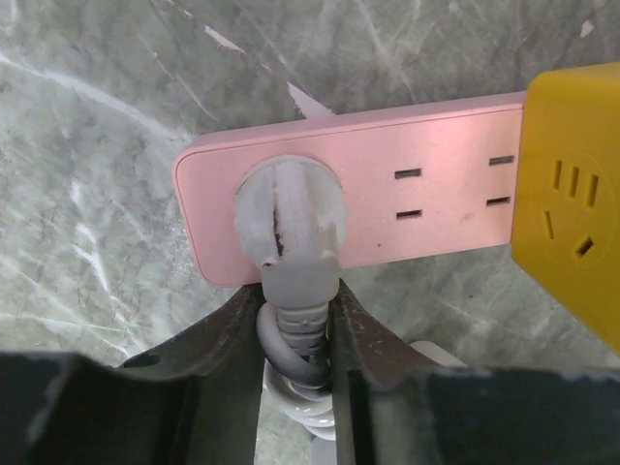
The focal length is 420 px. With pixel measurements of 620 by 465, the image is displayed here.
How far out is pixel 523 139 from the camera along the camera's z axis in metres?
0.117

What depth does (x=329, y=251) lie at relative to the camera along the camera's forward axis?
106 mm

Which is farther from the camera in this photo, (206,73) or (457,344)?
(457,344)

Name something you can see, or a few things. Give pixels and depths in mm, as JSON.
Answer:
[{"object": "grey round plug", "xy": [291, 208], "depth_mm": 104}, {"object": "pink power strip", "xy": [430, 188], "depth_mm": 121}]

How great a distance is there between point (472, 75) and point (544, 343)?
0.127m

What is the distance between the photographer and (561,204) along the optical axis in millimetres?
105

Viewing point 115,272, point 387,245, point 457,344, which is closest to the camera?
point 387,245

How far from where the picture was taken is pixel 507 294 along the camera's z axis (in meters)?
0.174

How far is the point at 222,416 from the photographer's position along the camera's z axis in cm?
7.5

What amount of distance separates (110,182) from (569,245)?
13.7 centimetres

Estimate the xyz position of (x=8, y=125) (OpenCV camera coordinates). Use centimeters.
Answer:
(-9.3, -3.3, 12.9)

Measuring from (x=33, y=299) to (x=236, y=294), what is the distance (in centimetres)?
8.7

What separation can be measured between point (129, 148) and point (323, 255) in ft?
0.250

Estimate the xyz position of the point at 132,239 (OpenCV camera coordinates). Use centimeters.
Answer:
(-6.3, 0.3, 14.8)

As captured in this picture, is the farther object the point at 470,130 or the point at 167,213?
the point at 167,213

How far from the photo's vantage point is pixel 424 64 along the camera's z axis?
0.134 meters

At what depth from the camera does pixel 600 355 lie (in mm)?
195

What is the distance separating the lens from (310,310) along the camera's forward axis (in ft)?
0.351
